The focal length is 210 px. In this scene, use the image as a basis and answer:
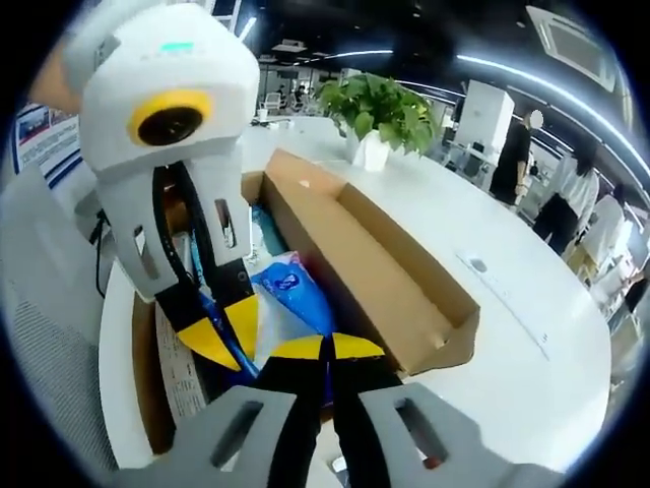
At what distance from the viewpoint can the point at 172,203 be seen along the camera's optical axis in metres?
0.098

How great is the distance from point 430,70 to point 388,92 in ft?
19.327

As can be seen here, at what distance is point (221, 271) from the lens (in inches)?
4.04

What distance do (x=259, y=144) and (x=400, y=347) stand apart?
0.784 meters

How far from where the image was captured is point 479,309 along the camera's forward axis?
0.181 m

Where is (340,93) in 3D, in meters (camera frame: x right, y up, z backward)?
(0.043, 0.422, -0.506)

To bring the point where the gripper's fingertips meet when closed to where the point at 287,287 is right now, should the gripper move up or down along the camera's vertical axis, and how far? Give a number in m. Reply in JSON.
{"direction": "up", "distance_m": 0.023}

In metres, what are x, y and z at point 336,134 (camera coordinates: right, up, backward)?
(0.056, 0.548, -1.012)

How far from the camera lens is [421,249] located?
257mm

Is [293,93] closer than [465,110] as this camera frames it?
No

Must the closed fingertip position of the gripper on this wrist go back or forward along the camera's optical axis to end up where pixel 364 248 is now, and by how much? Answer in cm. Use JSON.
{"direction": "forward", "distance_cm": 12.9}

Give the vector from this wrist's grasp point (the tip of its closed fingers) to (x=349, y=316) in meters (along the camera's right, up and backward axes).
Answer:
(0.006, 0.002, -0.015)

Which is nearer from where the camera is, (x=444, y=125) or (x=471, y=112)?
(x=471, y=112)

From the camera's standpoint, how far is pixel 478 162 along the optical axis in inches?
126.32

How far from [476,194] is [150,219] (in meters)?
0.920

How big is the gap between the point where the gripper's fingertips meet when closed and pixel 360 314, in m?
0.015

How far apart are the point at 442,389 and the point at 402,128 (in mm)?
568

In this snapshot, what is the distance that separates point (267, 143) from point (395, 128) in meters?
0.472

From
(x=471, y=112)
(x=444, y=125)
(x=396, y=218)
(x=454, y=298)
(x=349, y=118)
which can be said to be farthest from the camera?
(x=444, y=125)

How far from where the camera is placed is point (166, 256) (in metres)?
0.082

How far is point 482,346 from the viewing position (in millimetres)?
199

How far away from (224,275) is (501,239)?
61.3 centimetres

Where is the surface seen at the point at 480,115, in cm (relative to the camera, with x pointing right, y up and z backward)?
(360.8, 291.9, -335.6)

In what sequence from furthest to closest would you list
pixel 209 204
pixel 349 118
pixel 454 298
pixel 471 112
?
pixel 471 112 → pixel 349 118 → pixel 454 298 → pixel 209 204

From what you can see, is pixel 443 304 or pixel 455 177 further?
pixel 455 177

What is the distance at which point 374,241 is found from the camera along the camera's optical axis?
0.985 feet

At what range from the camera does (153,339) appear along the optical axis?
10.9 centimetres
